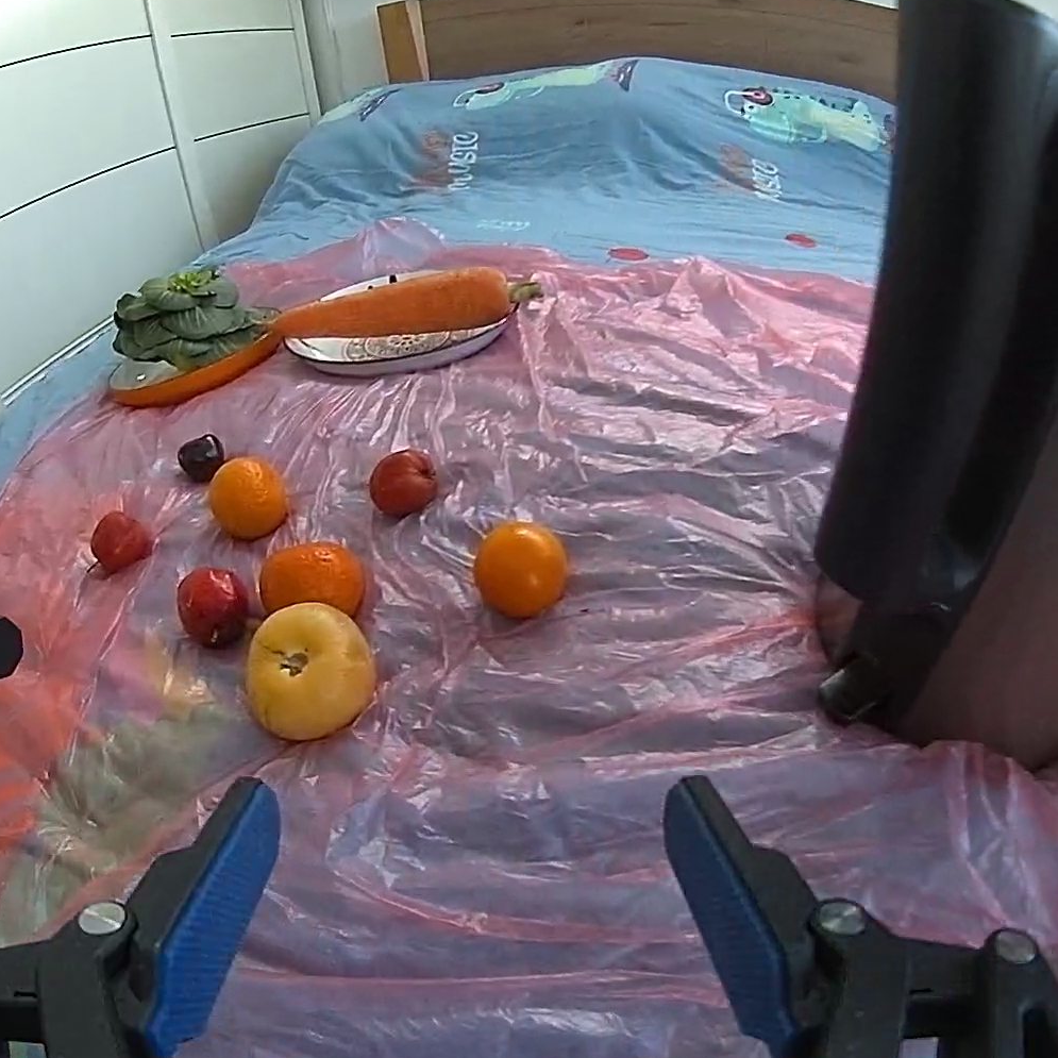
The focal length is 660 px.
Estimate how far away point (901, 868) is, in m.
0.157
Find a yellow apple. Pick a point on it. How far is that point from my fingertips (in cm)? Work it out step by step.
Where the fingertips would meet: at (476, 793), depth ~ 12.9 cm
Yellow apple: at (309, 659), depth ~ 23.6 cm
Forward = object depth - fingertip depth = 23.6 - 12.9 = 10.7 cm
Right of the fingertips ~ -6.0 cm
Down from the fingertips ~ -1.9 cm
Distance = sqrt(forward**2 + right**2 + down**2) = sqrt(10.7**2 + (-6.0)**2 + (-1.9)**2) = 12.4 cm
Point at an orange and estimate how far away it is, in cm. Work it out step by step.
Position in the image: (522, 558)
Edges: (520, 522), (520, 618)
Size in the image = 618 - 522 = 96 px
True size ~ 3.9 cm
Distance from the camera = focal length * true size / size in the image = 660 * 3.9 / 96 = 26.8 cm
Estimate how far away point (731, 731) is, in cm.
21.0
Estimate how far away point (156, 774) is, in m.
0.236
